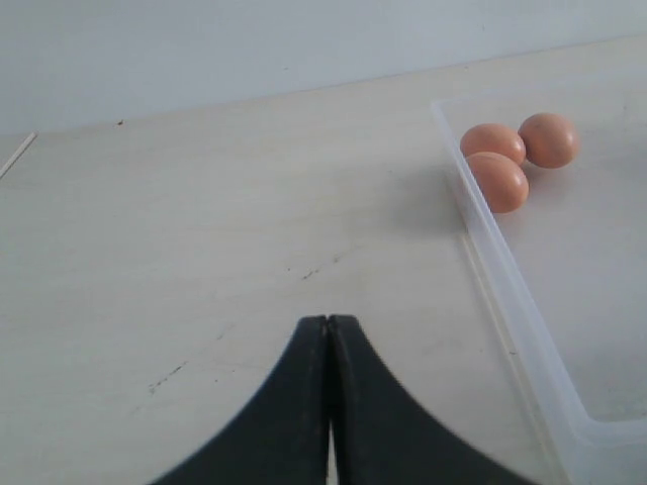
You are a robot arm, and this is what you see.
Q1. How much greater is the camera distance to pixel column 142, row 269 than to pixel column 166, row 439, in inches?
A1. by 4.9 inches

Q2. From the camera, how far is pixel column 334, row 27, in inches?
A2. Its depth is about 24.3 inches.

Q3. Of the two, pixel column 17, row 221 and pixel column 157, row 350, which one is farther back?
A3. My answer is pixel column 17, row 221.

